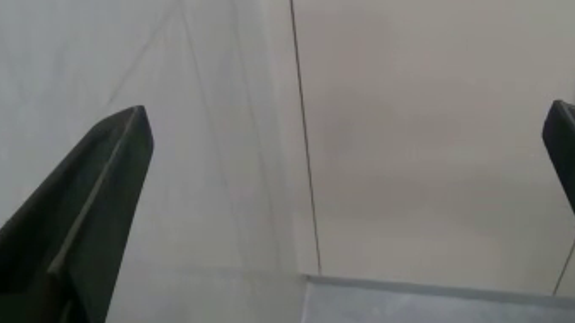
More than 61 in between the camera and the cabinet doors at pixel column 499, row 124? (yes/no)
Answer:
No
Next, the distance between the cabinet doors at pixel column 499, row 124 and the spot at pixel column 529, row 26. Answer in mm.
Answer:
151 mm
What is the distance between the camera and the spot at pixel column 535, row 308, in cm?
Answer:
106.8 cm
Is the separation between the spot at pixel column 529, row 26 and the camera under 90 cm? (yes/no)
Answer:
Yes
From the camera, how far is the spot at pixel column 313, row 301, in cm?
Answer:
113.1 cm
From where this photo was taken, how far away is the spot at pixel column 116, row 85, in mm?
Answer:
361 mm
